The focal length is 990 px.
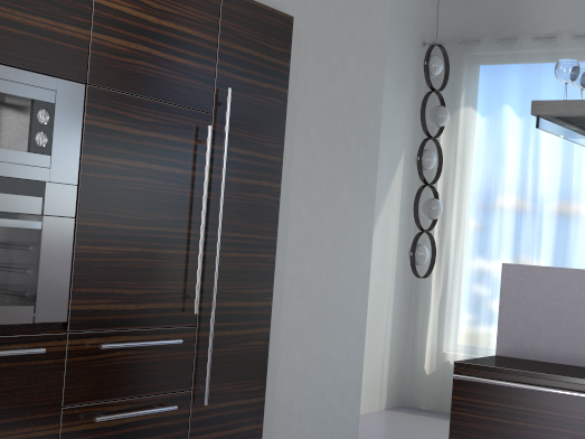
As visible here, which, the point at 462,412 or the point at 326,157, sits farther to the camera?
the point at 326,157

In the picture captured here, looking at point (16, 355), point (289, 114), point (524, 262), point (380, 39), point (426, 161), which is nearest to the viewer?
point (16, 355)

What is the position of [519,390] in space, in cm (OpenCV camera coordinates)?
(97, 73, 418)

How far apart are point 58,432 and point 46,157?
3.60 ft

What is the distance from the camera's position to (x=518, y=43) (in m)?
7.88

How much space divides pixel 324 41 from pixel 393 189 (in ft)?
8.86

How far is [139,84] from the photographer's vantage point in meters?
4.28

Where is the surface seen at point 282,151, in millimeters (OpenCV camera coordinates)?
(-51, -352, 5176)

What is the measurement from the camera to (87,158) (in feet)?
13.3

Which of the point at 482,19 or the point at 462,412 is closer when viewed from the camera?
the point at 462,412

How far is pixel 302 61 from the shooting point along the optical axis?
539cm

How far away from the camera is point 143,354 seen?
439cm

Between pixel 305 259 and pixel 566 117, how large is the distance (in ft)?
5.30

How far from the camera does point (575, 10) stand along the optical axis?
304 inches

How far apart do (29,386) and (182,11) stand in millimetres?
1771

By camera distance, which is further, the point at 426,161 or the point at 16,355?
the point at 426,161

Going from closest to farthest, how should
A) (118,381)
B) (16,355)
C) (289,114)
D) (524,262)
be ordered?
(16,355), (118,381), (289,114), (524,262)

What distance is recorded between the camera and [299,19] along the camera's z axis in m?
5.35

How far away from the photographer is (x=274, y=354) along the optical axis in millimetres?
5313

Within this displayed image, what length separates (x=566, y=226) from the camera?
7.60 metres

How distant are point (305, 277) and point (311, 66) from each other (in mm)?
1163

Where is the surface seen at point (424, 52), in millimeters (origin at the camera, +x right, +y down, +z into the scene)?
(1125, -1423, 8416)

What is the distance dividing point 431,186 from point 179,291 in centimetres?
310
